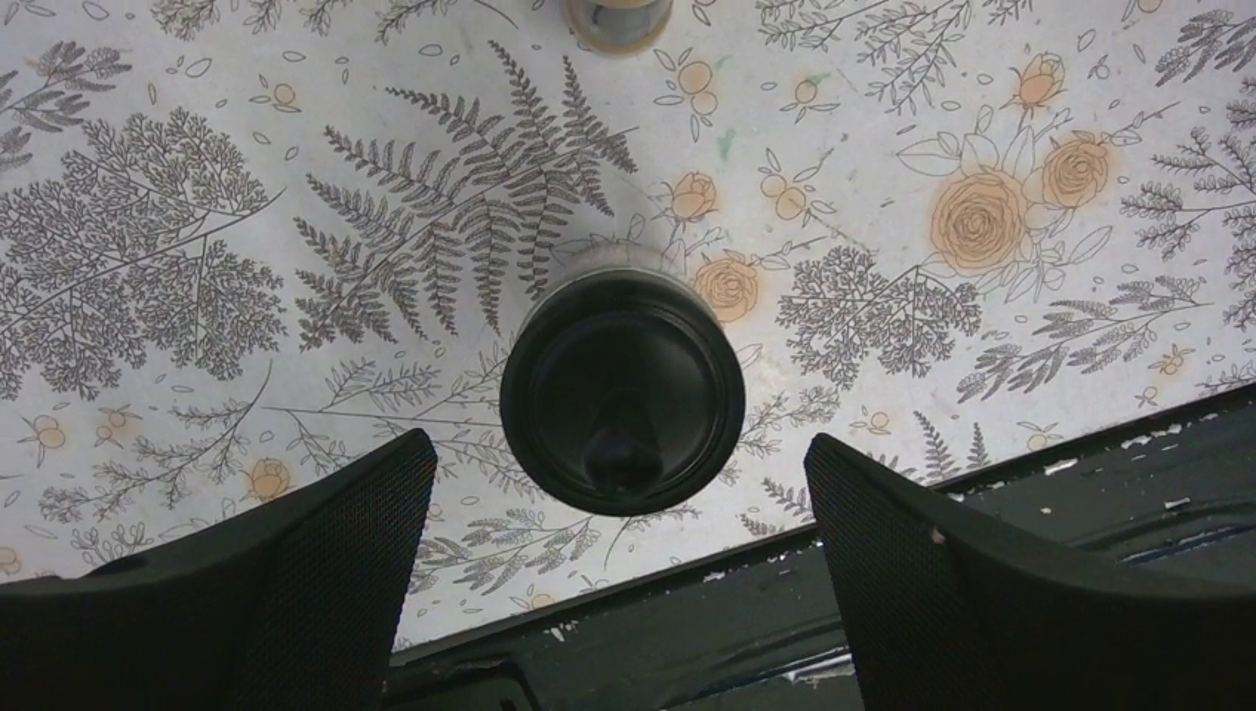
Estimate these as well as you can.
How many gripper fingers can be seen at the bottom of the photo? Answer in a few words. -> Two fingers
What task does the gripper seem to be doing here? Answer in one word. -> Grasping
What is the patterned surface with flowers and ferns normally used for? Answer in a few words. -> Covering a surface
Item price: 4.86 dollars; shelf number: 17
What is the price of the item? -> The item's price is 4.86 dollars.
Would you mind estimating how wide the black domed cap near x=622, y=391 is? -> 61 mm
